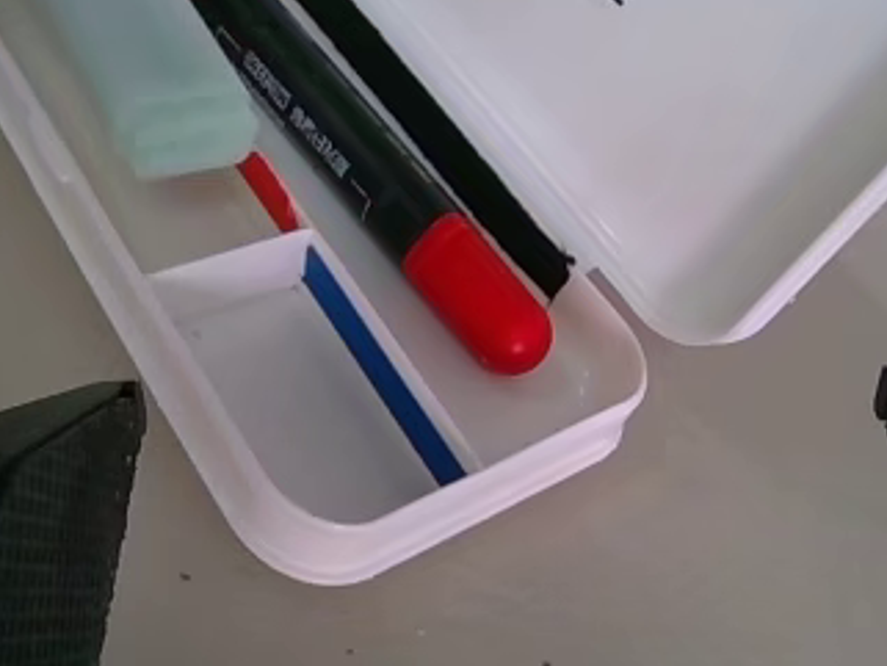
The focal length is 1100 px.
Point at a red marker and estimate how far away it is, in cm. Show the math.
Pixel: (294, 81)
Endpoints: (339, 190), (396, 142)
Span in pixels = √((396 − 339)² + (190 − 142)²) = 75 px
True span ≈ 1.6 cm
Distance = focal length × true span / span in pixels = 1100 × 1.6 / 75 = 23.5 cm
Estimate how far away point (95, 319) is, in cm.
21.5
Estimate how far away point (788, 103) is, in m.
0.21
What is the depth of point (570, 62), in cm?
24.2
